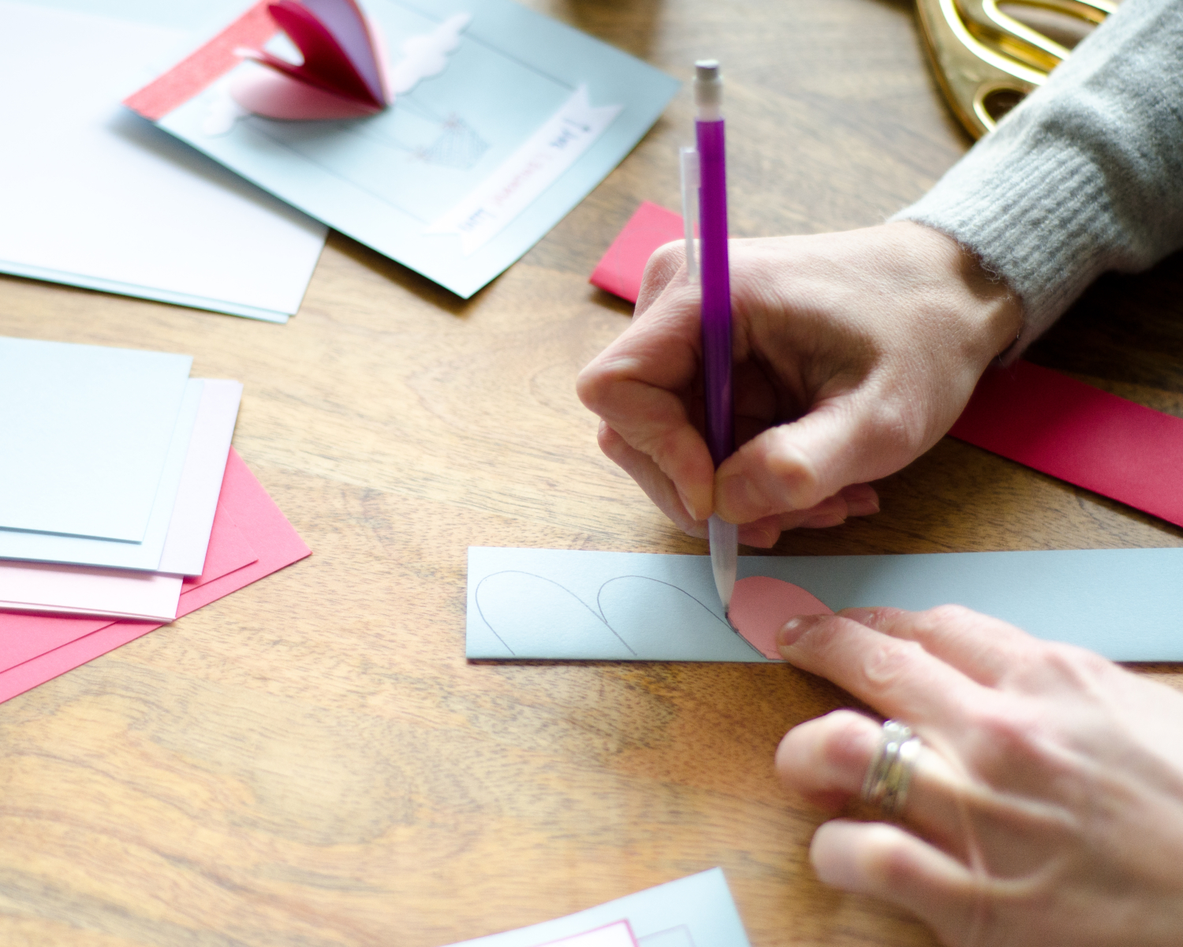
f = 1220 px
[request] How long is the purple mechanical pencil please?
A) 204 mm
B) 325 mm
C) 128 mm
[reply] C
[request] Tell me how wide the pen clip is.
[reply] 4 mm
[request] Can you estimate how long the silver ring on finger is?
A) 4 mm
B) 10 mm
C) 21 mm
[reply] C
